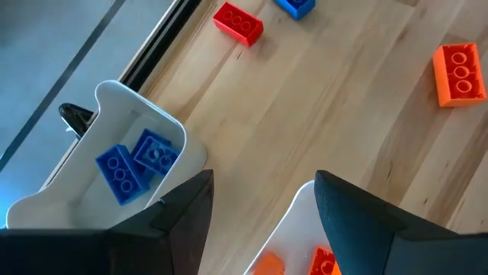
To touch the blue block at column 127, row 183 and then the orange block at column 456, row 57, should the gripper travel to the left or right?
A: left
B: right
B
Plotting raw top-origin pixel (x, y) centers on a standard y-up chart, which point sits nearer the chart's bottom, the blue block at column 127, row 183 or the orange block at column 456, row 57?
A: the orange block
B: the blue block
A
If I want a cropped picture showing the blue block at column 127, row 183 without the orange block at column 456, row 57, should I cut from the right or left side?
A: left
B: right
B
